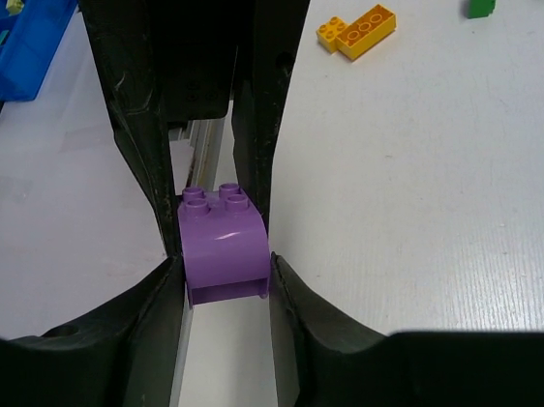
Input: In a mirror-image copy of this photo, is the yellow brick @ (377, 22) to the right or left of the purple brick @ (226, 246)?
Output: Left.
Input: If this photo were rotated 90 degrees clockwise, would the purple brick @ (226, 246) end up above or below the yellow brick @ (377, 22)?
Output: Above.
